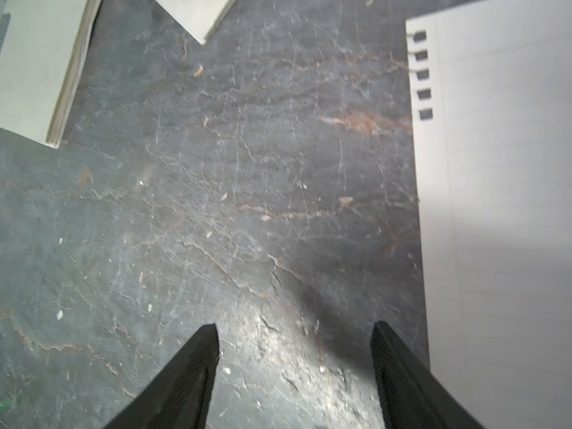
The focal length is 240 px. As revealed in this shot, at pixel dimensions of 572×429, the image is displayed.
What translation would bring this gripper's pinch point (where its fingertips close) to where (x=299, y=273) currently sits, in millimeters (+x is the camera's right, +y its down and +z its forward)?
(4, -19, 34)

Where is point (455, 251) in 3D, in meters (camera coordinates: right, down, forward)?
(0.074, 0.015, 0.103)

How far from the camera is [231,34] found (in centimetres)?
17.0

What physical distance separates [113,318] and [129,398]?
0.169 ft

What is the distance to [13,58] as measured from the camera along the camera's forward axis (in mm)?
287

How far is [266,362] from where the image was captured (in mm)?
132

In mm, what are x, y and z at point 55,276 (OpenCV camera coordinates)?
(-204, 51, 220)

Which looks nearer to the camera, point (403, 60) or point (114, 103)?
point (403, 60)

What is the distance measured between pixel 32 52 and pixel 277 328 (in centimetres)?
38.1

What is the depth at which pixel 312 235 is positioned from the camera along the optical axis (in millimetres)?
130

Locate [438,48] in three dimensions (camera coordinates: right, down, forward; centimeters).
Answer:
(7.6, -7.7, 11.5)

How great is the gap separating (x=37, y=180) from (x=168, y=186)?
0.185 meters

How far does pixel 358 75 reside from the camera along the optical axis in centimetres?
13.0

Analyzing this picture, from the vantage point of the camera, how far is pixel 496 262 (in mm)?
98

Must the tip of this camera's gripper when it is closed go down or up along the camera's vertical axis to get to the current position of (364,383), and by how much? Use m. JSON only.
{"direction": "down", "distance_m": 0.025}

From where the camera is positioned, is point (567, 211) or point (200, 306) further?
point (200, 306)

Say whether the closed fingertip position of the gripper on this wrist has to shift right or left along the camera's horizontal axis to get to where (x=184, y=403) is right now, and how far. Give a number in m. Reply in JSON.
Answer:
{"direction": "left", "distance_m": 0.035}

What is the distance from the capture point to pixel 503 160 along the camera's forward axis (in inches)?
3.94

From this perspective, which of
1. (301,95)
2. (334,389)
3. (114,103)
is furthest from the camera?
(114,103)

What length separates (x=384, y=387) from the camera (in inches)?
3.36

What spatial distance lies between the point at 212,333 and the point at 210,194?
0.089 m

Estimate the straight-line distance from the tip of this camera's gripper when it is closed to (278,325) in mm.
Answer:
37

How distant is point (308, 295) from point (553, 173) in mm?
116

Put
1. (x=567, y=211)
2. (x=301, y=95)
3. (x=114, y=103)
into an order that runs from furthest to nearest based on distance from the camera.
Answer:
(x=114, y=103), (x=301, y=95), (x=567, y=211)

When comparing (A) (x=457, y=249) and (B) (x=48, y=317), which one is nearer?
(A) (x=457, y=249)

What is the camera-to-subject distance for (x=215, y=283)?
5.96 inches

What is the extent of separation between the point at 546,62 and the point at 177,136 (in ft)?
0.684
